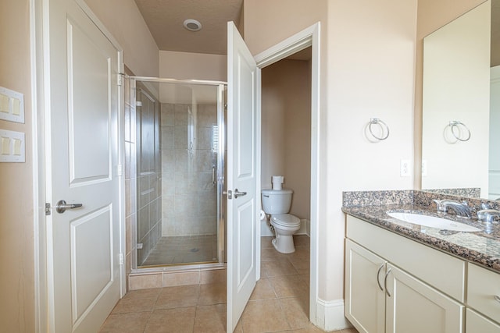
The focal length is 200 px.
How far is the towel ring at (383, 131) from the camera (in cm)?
140.3
